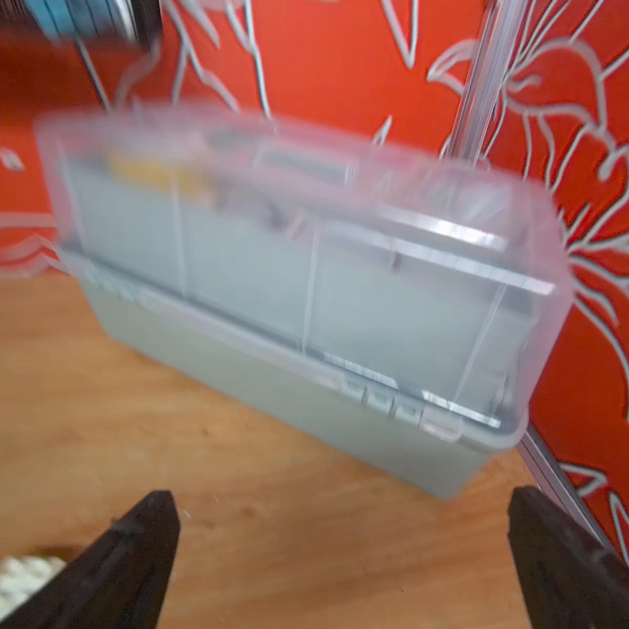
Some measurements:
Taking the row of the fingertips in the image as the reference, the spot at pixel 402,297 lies above it.
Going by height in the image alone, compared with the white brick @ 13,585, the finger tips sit higher.
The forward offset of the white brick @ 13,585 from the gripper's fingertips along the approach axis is 5.4 cm.
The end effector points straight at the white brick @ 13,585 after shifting 19.7 cm left and 14.5 cm down.
